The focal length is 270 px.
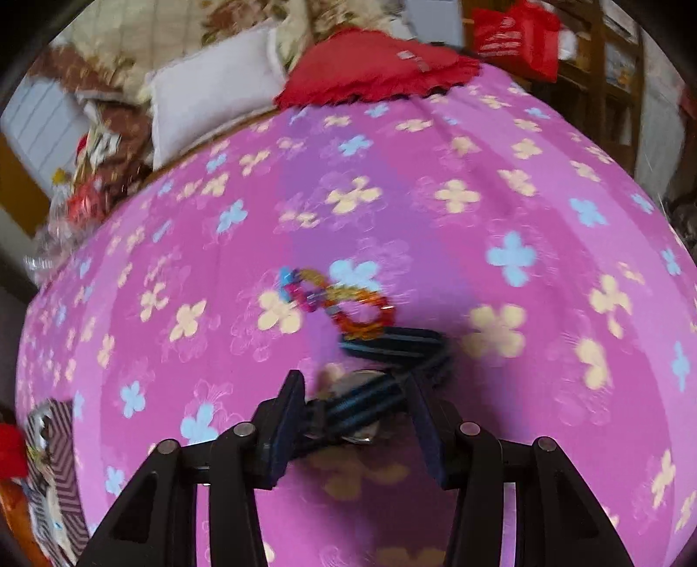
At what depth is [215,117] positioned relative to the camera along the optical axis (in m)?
0.469

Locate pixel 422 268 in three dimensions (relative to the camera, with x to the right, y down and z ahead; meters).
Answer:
(0.048, -0.027, 0.172)

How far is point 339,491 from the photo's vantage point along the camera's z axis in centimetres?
12.0

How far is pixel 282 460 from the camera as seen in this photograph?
0.073m

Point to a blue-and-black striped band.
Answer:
(387, 362)

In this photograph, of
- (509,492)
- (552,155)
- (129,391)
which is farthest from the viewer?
(552,155)

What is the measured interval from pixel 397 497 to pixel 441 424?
0.068 metres

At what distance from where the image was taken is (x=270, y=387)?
0.155 m

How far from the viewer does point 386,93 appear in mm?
310

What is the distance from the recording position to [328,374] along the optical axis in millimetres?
152

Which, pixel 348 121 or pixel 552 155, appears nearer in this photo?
pixel 552 155

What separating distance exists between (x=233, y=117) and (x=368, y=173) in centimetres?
51.6

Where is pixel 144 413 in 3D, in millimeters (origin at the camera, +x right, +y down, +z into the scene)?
(-172, 87, 163)

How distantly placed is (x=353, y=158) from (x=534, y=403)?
0.873ft

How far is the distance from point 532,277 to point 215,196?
33.1cm

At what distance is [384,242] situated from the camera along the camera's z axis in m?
0.188

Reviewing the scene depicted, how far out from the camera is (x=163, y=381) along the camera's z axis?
173 mm

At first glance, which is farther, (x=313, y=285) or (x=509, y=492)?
(x=313, y=285)
